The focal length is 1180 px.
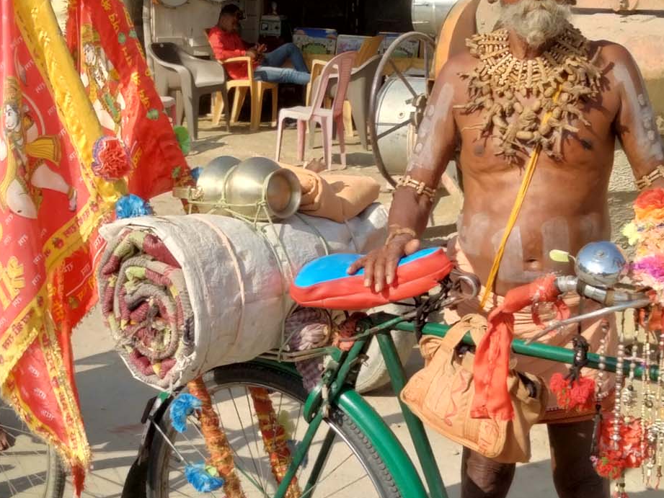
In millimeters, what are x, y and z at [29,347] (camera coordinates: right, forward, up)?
(-787, 3052, -257)

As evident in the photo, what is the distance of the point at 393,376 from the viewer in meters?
2.58

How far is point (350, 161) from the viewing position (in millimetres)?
9830

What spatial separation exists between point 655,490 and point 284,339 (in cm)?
177

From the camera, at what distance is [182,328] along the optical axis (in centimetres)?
259

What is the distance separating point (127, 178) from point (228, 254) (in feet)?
2.50

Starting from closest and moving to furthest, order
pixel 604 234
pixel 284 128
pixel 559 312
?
pixel 559 312 < pixel 604 234 < pixel 284 128

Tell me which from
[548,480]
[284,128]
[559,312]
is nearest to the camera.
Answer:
[559,312]

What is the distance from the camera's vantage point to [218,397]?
310cm

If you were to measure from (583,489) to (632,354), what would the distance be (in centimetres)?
73

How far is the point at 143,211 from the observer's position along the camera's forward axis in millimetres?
2971

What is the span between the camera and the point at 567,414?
2663 millimetres

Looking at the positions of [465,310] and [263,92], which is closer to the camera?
[465,310]

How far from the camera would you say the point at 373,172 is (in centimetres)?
891

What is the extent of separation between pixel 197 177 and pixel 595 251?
1.30 m

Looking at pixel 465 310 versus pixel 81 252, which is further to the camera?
pixel 81 252

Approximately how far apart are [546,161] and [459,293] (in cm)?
41

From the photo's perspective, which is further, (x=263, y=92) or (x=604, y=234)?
(x=263, y=92)

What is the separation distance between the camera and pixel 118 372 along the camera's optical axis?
526cm

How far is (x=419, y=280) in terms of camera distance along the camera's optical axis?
94.5 inches

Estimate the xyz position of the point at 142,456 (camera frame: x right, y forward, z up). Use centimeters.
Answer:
(-50, 307, -54)

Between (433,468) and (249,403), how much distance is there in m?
0.77

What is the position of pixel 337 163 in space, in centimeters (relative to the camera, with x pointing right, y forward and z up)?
(4, 974, 71)
